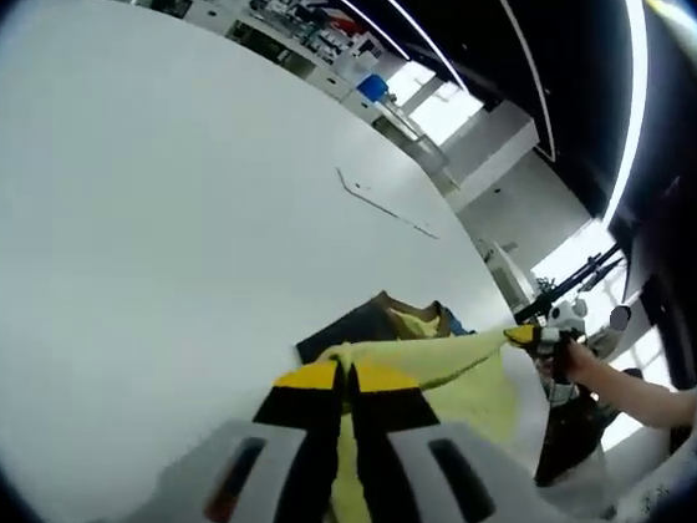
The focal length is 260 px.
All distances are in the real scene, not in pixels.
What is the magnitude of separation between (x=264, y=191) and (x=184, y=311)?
15.0 cm

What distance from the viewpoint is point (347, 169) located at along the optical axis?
428 millimetres

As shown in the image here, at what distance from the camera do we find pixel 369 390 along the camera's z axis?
87 millimetres

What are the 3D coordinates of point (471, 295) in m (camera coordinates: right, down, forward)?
(0.261, 0.074, 0.511)

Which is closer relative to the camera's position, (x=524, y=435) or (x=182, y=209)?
(x=182, y=209)

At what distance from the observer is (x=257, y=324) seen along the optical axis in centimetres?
15.1

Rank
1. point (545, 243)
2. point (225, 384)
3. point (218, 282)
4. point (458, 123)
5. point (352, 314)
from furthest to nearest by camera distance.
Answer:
point (458, 123) > point (545, 243) > point (352, 314) > point (218, 282) > point (225, 384)

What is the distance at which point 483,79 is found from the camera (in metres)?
3.601

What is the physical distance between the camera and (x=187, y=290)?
0.129m

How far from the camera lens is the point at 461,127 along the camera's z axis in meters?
4.624

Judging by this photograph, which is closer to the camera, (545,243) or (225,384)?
(225,384)

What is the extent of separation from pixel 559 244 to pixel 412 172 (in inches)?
174.71

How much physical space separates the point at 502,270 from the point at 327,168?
2.366 m

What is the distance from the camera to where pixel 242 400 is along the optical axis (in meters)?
0.116

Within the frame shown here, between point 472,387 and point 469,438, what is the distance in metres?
0.269

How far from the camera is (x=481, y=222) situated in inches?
182.24

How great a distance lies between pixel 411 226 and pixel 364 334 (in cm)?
33.3

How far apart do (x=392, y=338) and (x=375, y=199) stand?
0.261m

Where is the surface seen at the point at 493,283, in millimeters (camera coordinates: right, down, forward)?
(505, 80, 810)

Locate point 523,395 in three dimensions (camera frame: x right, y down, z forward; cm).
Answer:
(38.7, 30.0, 42.7)

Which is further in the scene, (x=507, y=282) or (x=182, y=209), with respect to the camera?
(x=507, y=282)

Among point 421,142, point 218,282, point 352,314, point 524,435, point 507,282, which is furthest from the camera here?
point 421,142

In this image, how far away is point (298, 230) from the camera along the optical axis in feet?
0.779
